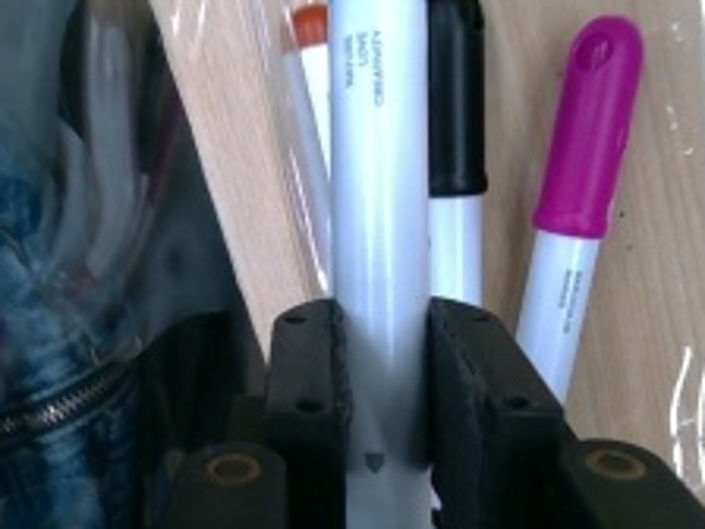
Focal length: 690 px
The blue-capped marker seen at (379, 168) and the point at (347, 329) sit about 2.6 cm from each other.
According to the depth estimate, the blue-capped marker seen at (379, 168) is 10.5 cm from the camera.
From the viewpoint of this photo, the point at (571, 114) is 15.4 cm away.
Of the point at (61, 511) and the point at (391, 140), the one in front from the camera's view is the point at (391, 140).
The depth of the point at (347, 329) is 11.0 cm.
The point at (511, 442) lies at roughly 7.6 cm from the camera.
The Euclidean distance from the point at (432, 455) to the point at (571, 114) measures 8.6 cm.
